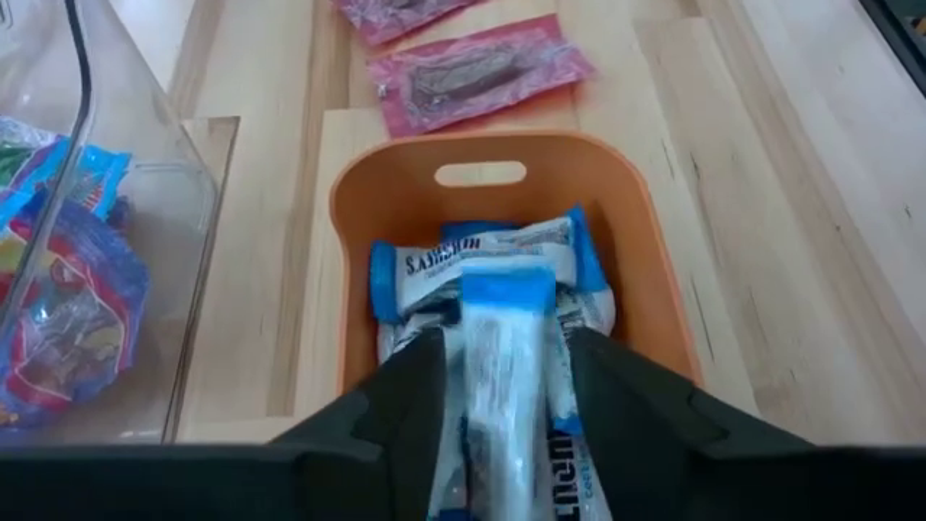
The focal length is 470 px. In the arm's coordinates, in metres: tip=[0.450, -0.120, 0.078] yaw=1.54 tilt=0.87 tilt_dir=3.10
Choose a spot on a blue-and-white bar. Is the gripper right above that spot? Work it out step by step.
Blue-and-white bar: pixel (504, 362)
Going straight down, the gripper lands at: (501, 382)
Offset right in the image ≈ 0.001 m
Offset up in the image ≈ 0.006 m
Image right, in the arm's axes = (cos(yaw), sin(yaw)) = (cos(1.54), sin(1.54)) = (0.031, 1.000)
Image up, in the arm's axes = (-sin(yaw), cos(yaw)) = (-1.000, 0.031)
Move = offset right × image right + offset up × image up = 0.001 × (0.031, 1.000) + 0.006 × (-1.000, 0.031) = (-0.006, 0.001) m
New position = tip + move = (0.450, -0.120) + (-0.006, 0.001) = (0.444, -0.119) m
Length of the move = √((-0.006)² + 0.001²) = 0.006 m
Lined up (within 0.02 m)? 0.006 < 0.02, so yes
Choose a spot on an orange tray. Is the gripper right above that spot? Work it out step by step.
Orange tray: pixel (647, 275)
Going straight down, the gripper lands at: (501, 382)
Offset right in the image ≈ 0.047 m
Offset up in the image ≈ 0.032 m
Image right, in the arm's axes = (cos(yaw), sin(yaw)) = (cos(1.54), sin(1.54)) = (0.031, 1.000)
Image up, in the arm's axes = (-sin(yaw), cos(yaw)) = (-1.000, 0.031)
Move = offset right × image right + offset up × image up = 0.047 × (0.031, 1.000) + 0.032 × (-1.000, 0.031) = (-0.031, 0.048) m
New position = tip + move = (0.450, -0.120) + (-0.031, 0.048) = (0.419, -0.072) m
Length of the move = √((-0.031)² + 0.048²) = 0.057 m
Lined up (within 0.02 m)? 0.057 ≥ 0.02, so no
